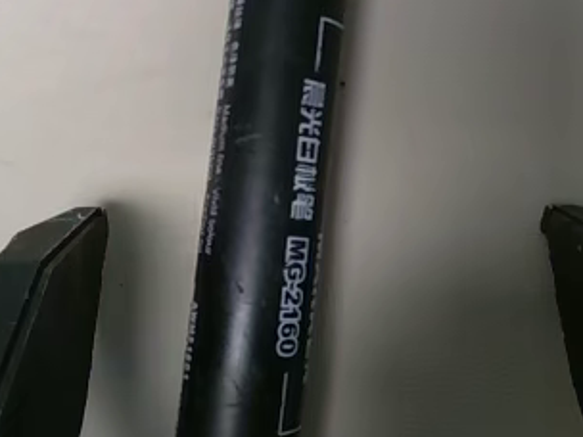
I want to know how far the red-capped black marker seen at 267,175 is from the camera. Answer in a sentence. The z-distance from the camera to the red-capped black marker seen at 267,175 is 11.2 cm.
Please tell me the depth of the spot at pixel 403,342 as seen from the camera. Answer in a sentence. Relative to the camera, the spot at pixel 403,342 sits at a depth of 12.6 cm.
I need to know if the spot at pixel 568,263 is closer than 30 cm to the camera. yes
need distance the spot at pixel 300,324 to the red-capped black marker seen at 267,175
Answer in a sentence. The 3D distance between the spot at pixel 300,324 and the red-capped black marker seen at 267,175 comes to 2.3 cm.
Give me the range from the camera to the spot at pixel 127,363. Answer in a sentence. From the lens, the spot at pixel 127,363 is about 12.7 cm away.
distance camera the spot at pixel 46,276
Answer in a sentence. The range from the camera to the spot at pixel 46,276 is 9.6 cm.
